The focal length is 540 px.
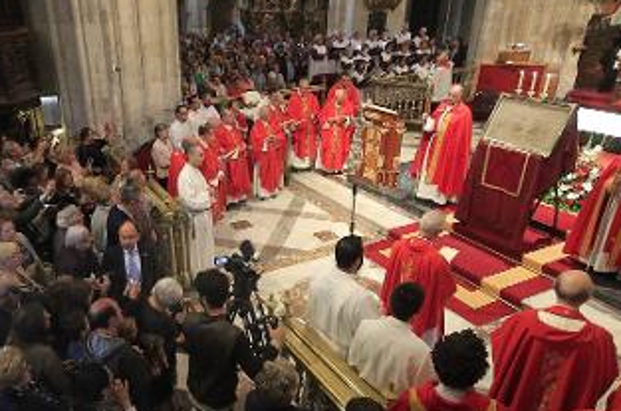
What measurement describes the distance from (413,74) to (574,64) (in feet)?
13.4

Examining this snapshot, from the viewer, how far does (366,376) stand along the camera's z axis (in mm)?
3193

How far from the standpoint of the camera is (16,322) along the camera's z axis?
2949mm

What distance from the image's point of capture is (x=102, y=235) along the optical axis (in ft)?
15.9

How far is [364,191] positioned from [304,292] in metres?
3.56

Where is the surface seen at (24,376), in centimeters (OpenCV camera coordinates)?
(-141, 84, 243)

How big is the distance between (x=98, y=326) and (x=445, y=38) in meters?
19.8

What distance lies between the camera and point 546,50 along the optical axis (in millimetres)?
15311

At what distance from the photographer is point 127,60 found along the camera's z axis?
9.24 m

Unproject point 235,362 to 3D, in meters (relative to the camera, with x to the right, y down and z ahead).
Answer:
(-0.47, 0.96, 3.21)

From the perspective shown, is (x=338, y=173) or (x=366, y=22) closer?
(x=338, y=173)

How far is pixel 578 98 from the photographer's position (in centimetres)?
1548

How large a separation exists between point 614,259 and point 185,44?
14483 mm

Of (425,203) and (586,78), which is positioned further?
(586,78)

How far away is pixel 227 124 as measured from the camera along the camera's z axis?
8.88m

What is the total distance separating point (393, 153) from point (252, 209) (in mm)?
2511

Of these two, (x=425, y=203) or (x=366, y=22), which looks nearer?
(x=425, y=203)

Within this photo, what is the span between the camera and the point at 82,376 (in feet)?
8.82

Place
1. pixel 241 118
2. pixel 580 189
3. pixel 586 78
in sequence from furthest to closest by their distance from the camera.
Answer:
pixel 586 78, pixel 241 118, pixel 580 189

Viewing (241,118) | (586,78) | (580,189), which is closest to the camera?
(580,189)

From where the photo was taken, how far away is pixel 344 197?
31.3ft

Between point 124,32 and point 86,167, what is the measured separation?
3.28 m

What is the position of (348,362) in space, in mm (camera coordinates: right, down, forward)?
(217, 995, 3442)
